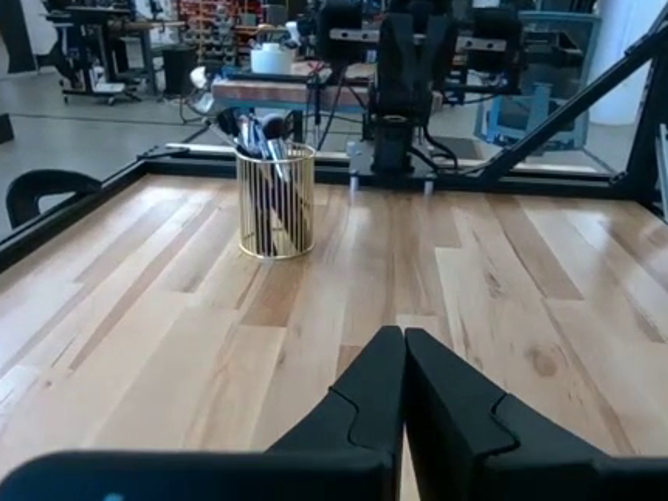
**Question:** camera to pixel x=614, y=391 distance pls
Answer in m. Just the number.
**Answer:** 0.338

**Question:** camera to pixel x=657, y=252 distance pls
Answer in m. Just the number.
**Answer:** 0.553

**Question:** camera to pixel x=422, y=61 distance pls
Answer in m. Just the number.
**Answer:** 0.451

**Question:** camera to pixel x=42, y=86 distance pls
Answer in m. Just the number.
**Answer:** 5.521

**Question:** camera to pixel x=51, y=176 distance pls
Answer in m. Just the number.
**Answer:** 0.608

**Question:** camera to pixel x=213, y=348 distance pls
Answer in m. Just the number.
**Answer:** 0.380

**Question:** Quick check: how far is pixel x=422, y=61 from pixel x=213, y=348 (m)? Just the number.
**Answer:** 0.305

**Question:** In this picture, how far from the camera is pixel x=304, y=459 (m)? Just the number.
**Answer:** 0.035

